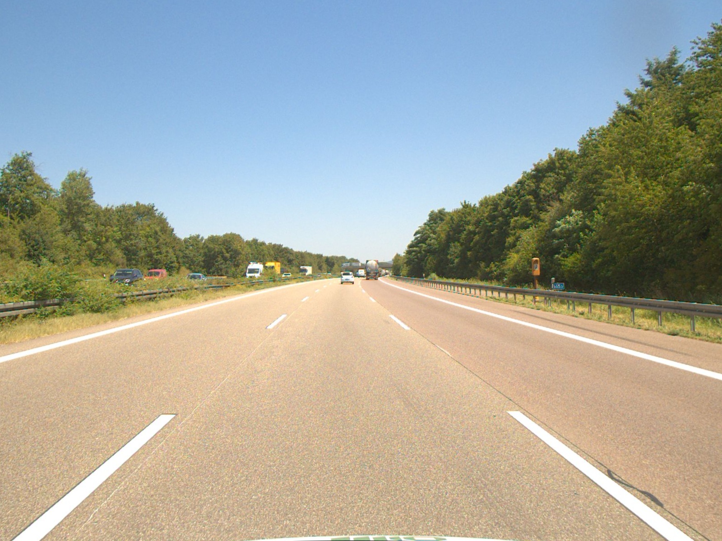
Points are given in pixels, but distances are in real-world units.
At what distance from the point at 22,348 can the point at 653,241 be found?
2898 cm

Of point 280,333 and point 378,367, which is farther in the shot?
point 280,333

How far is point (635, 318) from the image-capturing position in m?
23.8

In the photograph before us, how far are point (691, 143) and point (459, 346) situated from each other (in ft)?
68.2

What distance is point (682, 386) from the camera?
10.1 m

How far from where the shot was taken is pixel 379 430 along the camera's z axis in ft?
23.2

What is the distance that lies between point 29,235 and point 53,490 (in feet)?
252

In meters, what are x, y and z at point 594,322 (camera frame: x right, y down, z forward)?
(7.28, 1.55, 22.84)

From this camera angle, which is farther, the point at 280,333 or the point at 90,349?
the point at 280,333

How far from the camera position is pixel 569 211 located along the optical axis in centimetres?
5267

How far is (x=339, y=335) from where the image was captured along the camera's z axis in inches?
687

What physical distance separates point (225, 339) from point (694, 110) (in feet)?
84.1

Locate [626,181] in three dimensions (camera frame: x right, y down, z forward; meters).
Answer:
(12.64, -4.05, 34.94)

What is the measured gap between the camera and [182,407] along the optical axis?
8.09 meters

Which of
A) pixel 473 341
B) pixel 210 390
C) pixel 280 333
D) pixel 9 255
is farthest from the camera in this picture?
pixel 9 255

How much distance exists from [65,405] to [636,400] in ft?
22.0

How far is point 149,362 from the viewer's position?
1208 cm

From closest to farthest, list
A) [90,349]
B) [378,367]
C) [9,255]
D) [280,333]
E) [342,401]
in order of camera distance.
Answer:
[342,401] → [378,367] → [90,349] → [280,333] → [9,255]

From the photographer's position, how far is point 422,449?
631cm

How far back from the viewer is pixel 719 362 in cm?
1278

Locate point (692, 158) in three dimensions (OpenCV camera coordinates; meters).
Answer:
(13.34, -4.31, 29.47)

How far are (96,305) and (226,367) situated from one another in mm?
12478

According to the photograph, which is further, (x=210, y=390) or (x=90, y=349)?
(x=90, y=349)
